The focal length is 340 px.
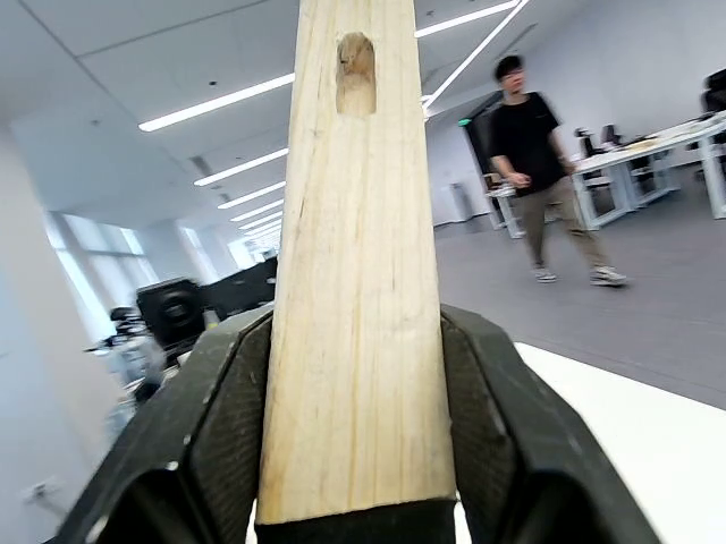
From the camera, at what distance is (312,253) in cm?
8.6

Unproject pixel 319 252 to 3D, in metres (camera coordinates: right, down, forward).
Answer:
(-0.010, -0.011, 0.086)

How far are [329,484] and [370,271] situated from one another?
0.048 metres

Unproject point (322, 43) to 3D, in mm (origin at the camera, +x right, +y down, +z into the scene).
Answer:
(-10, -69, 95)

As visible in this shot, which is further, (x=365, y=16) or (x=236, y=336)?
(x=365, y=16)

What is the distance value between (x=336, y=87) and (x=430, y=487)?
10.2cm

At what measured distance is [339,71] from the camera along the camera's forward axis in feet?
0.324

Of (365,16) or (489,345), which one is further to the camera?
(365,16)

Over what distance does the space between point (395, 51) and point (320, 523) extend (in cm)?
11.9

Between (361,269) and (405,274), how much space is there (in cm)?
1.1

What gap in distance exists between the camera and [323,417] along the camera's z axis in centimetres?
7.3

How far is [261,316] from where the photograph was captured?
0.076m

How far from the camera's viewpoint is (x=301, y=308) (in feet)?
0.256

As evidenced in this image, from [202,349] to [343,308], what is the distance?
32 mm

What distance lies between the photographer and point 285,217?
0.083 meters

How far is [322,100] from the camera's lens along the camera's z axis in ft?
0.307

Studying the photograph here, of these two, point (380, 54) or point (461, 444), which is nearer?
point (461, 444)

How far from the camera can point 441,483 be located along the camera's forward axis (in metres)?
0.068

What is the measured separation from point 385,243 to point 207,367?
0.165 feet

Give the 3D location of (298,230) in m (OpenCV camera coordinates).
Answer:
(-0.014, -0.015, 0.082)

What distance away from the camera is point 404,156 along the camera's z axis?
0.093m
